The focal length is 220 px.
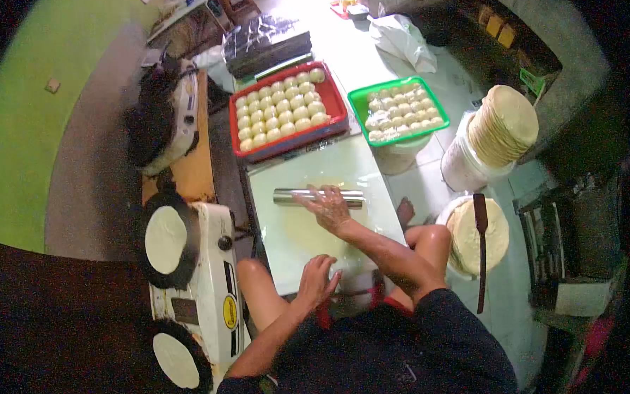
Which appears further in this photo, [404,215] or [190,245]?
[404,215]

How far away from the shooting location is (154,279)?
22.48 inches

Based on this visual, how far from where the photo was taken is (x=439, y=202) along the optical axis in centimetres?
105.0

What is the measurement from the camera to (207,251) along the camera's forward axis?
58.3 cm

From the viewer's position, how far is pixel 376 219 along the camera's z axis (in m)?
0.58

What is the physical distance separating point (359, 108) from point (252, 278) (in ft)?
2.31

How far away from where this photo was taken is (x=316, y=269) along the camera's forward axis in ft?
1.69

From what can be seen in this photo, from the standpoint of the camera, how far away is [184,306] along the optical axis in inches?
21.70

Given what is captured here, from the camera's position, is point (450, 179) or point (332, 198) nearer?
point (332, 198)

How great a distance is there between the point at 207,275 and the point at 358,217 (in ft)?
1.58

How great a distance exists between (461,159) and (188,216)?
3.465ft

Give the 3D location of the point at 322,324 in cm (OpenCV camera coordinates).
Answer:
(1.8, 28.2, 42.1)

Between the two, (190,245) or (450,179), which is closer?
(190,245)

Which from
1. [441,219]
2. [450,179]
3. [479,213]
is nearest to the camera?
[479,213]

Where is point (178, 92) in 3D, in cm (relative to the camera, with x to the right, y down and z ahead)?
(-65.3, -51.5, 81.0)

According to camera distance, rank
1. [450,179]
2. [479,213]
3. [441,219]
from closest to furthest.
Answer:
[479,213]
[441,219]
[450,179]

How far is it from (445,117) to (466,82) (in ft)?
2.63

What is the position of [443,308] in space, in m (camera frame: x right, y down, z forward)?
(0.217, 0.183, 0.281)

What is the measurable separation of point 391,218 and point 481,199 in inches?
13.20

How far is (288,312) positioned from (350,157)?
47.3cm

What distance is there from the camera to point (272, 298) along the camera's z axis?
22.43 inches

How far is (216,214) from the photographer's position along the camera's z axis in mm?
634

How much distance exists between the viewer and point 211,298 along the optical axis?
0.54 metres
